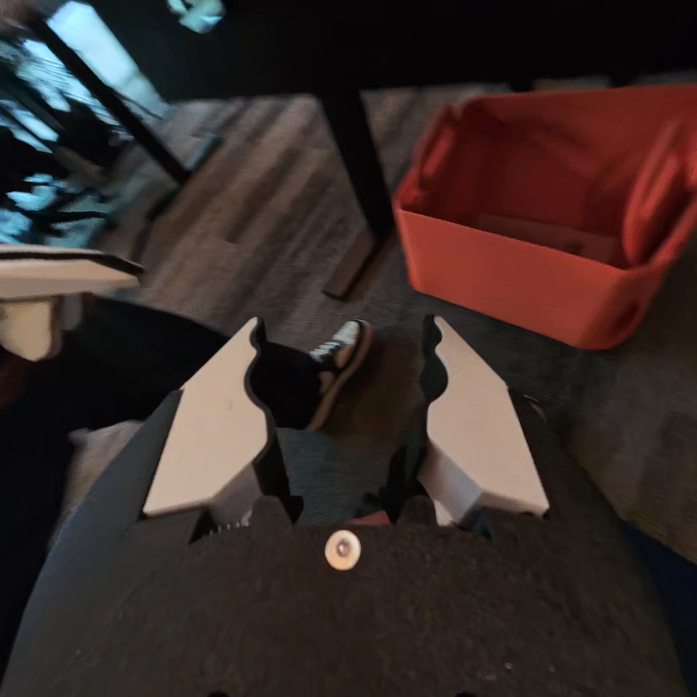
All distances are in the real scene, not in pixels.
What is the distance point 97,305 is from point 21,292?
0.232 metres

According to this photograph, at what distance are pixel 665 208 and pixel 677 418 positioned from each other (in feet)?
1.121

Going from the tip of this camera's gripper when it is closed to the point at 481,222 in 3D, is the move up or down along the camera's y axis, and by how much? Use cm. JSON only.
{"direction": "up", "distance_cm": 31.1}

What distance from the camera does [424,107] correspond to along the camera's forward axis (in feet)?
3.403

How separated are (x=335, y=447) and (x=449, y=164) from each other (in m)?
0.650

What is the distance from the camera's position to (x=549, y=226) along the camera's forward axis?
0.686m

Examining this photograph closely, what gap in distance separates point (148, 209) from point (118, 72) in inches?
91.38

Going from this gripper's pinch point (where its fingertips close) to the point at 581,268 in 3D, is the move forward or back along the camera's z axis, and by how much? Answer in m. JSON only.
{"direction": "forward", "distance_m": 0.244}

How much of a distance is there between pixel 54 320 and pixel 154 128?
253.8 centimetres

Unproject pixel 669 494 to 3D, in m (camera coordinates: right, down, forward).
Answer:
(0.505, 0.230, 0.460)

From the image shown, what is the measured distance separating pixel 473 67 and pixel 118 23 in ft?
1.070

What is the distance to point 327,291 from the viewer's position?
2.748 feet

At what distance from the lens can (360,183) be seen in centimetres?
73.2

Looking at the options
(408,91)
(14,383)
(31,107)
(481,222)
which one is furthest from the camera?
(31,107)

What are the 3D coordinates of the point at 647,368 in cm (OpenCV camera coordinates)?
(54.2, 3.6, 53.0)

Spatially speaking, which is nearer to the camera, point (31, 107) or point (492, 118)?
point (492, 118)

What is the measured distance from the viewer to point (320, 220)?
100.4cm

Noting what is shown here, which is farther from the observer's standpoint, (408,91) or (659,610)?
(408,91)

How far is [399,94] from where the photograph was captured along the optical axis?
112.1cm

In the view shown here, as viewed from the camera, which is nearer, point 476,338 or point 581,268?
point 581,268

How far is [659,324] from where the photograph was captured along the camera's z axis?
54.7 centimetres

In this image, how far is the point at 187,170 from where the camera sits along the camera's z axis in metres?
1.449

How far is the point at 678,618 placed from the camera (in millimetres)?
133

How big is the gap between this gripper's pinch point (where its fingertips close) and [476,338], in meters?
0.585

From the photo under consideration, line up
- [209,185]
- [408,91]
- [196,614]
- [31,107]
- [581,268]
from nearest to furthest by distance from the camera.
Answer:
[196,614]
[581,268]
[408,91]
[209,185]
[31,107]

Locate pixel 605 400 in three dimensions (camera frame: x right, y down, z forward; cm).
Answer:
(46.9, 9.5, 53.4)

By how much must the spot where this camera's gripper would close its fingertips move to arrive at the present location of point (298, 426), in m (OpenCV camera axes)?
(-0.107, 0.186, 0.487)
